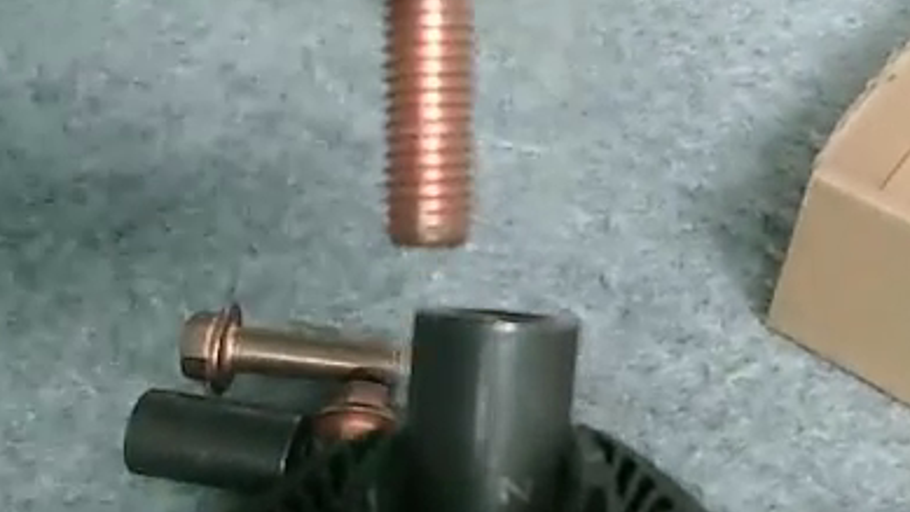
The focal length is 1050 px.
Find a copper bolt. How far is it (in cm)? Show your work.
Position in the image: (218, 347)
Edge pixels: (180, 350), (369, 340)
Size in the image = sqrt((369 - 180)^2 + (350 - 340)^2) = 189 px
Real size: about 4.0 cm
Depth = focal length * real size / size in the image = 1050 * 4.0 / 189 = 22.2 cm
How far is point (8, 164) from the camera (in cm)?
27.8
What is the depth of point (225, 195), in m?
0.276
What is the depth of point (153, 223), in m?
0.267
